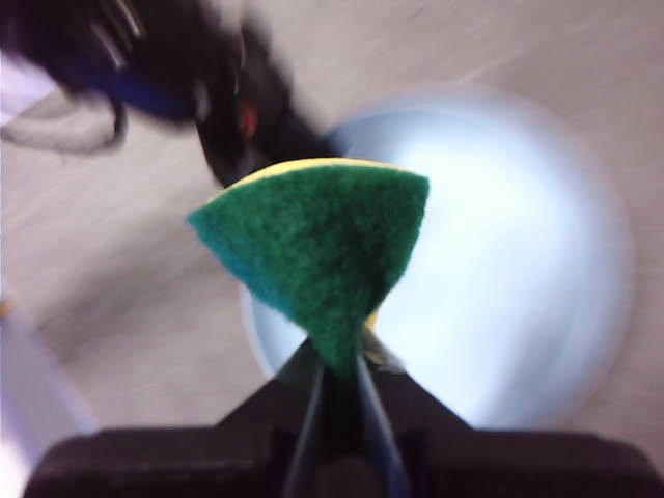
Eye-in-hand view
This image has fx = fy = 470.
Tell me the distance from the viewpoint to the spot at column 304, row 462. [inches]
=> 3.2 inches
Of the two, the spot at column 108, row 227 and the spot at column 50, row 442, which is closest to the camera?
=> the spot at column 50, row 442
Give a pixel on the green sponge, and its distance along the optical axis in inches. If something is missing from the image, reply "missing".
=> column 323, row 244, 3.9 inches
